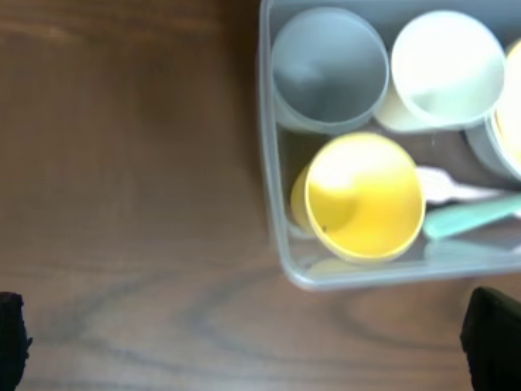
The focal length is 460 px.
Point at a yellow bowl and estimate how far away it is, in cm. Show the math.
Position in the image: (356, 191)
Endpoints: (313, 159), (415, 236)
Size in pixels = sqrt((415 - 313)**2 + (236 - 159)**2) = 128 px
Actual size ~ 7.9 cm
Depth = focal length * actual size / size in pixels = 460 * 7.9 / 128 = 28.4 cm
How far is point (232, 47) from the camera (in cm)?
37.7
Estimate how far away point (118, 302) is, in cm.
34.1
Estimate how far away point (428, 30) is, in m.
0.30
